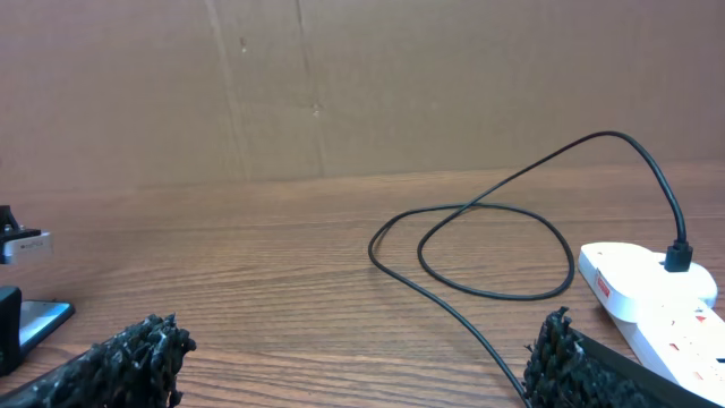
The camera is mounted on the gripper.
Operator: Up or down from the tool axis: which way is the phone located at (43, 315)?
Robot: For pointing at the phone located at (43, 315), the required vertical shift in the gripper's frame is down.
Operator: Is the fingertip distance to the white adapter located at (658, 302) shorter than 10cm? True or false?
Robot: False.
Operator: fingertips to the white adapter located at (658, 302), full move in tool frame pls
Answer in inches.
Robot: Shift 8.5in to the right, 4.1in down and 5.5in forward.
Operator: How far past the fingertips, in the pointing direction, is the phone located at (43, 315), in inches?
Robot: 8.8in ahead.
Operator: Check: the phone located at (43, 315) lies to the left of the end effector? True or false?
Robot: True.
